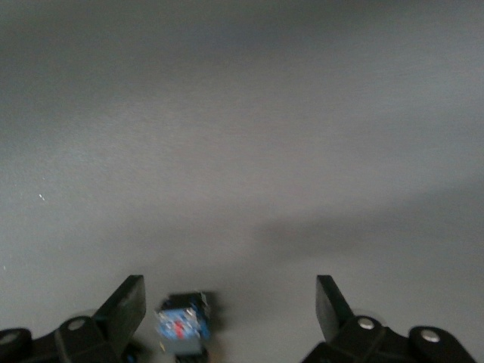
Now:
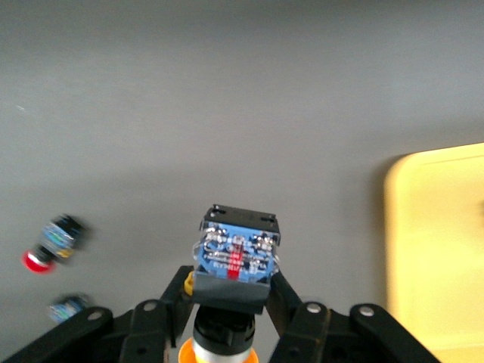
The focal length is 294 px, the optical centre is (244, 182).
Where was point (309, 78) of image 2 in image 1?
[468, 74]
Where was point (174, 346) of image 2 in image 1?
on the gripper
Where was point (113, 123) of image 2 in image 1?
[171, 198]
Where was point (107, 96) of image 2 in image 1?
[158, 161]
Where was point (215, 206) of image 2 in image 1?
moved
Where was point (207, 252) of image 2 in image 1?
moved
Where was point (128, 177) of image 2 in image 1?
[200, 272]
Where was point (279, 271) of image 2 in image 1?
on the gripper
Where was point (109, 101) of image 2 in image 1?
[161, 168]
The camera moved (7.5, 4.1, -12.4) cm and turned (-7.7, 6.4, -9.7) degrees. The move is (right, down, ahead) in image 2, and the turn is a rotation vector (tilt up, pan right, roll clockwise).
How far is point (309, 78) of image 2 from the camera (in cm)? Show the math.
In image 1: (468, 74)
Lens distortion: small
Without the rotation = (468, 74) rotated by (7.7, -6.4, 9.7) degrees = (447, 74)
Disparity in x = 447 - 309 = 138 px
Pixels from centre = 447 - 244 = 203 px
Depth = (focal length * move right - pixels from centre * move ahead) / disparity = (294 * 7.5 - 203 * (-12.4)) / 138 = (2205 - (-2517.2)) / 138 = 4722.2 / 138 = 34.2 cm
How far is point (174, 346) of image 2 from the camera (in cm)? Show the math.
In image 1: it moves with the camera, so can't triangulate
Depth by eye: about 12.5 cm
